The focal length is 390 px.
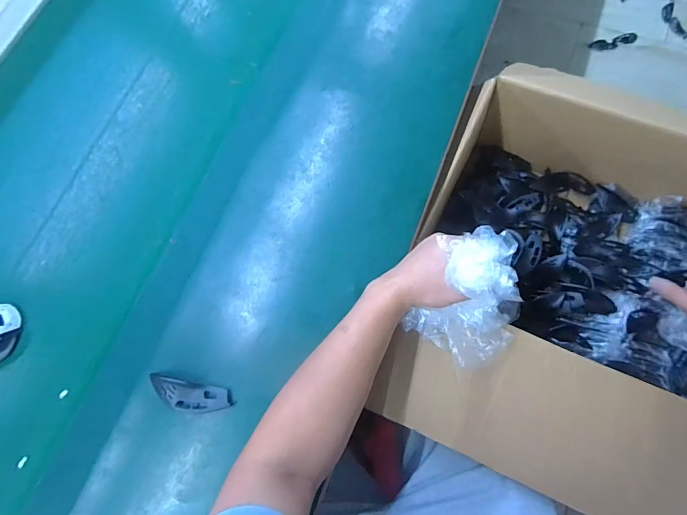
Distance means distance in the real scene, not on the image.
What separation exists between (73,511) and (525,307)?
66.0 cm

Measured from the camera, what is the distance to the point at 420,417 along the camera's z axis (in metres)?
0.507

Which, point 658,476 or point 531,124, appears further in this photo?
point 531,124

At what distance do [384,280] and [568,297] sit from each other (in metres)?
0.374

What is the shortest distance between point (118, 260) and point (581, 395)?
618 mm

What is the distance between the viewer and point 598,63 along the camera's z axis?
4.166 feet

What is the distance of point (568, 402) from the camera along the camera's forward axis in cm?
45.8

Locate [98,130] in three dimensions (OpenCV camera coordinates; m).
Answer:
(-0.345, -0.182, 0.594)

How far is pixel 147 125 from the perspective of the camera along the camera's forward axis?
0.589m

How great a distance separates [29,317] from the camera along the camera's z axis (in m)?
0.542

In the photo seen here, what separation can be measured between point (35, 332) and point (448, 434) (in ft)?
1.799

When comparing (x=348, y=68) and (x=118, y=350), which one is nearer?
(x=118, y=350)

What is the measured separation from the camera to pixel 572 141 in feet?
2.079

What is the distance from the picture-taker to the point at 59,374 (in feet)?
1.695

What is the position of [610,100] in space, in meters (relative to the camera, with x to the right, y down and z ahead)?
(0.479, -0.281, 0.648)

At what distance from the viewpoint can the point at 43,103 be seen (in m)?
0.631

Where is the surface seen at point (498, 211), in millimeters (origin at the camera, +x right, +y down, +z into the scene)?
(288, -85, 687)

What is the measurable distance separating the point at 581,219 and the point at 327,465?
58.7cm

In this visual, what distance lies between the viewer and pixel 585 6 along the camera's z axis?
1.326m

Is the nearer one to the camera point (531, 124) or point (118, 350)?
point (118, 350)

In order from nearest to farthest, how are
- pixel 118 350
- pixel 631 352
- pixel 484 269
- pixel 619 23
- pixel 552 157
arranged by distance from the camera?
pixel 484 269 → pixel 118 350 → pixel 631 352 → pixel 552 157 → pixel 619 23

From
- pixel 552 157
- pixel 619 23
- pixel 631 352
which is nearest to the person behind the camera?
pixel 631 352

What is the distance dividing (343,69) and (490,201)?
340 mm
